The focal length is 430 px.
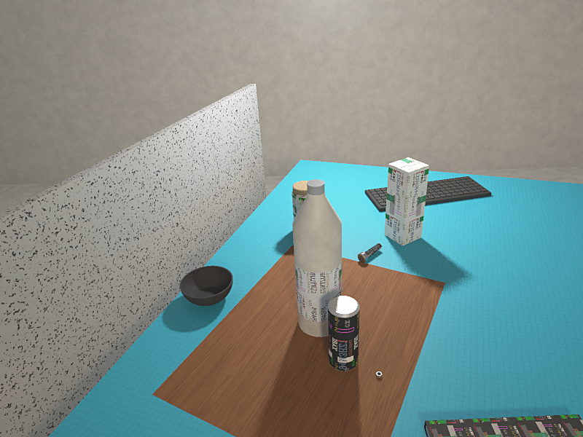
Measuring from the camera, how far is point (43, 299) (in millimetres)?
836

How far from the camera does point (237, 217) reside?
1.584 metres

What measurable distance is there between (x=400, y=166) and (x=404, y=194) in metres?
0.068

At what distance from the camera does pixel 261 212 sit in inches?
51.09

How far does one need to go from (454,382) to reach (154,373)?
0.529 metres

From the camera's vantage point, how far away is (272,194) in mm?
1399

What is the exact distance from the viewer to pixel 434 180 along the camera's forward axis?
1.382 m

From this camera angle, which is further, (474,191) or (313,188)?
(474,191)

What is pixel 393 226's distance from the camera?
1103 millimetres

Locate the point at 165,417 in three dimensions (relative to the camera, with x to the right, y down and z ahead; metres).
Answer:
(-0.206, 0.326, 0.698)

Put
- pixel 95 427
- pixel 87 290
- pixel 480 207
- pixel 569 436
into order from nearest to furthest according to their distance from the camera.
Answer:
1. pixel 569 436
2. pixel 95 427
3. pixel 87 290
4. pixel 480 207

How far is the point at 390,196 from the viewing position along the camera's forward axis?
107.5 centimetres

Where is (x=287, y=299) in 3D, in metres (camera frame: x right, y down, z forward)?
(-0.009, 0.179, 0.937)

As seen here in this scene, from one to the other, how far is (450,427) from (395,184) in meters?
0.572

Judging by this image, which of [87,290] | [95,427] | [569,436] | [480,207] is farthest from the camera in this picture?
[480,207]

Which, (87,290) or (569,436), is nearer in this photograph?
(569,436)

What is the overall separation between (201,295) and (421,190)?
1.908 feet

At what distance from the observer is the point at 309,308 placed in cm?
80.5

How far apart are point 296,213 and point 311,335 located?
38.6 cm

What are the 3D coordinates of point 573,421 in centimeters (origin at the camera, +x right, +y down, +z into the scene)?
(42.0, 30.2, 63.4)

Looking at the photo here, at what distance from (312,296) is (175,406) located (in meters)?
0.299

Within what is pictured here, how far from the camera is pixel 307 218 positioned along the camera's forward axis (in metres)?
0.725
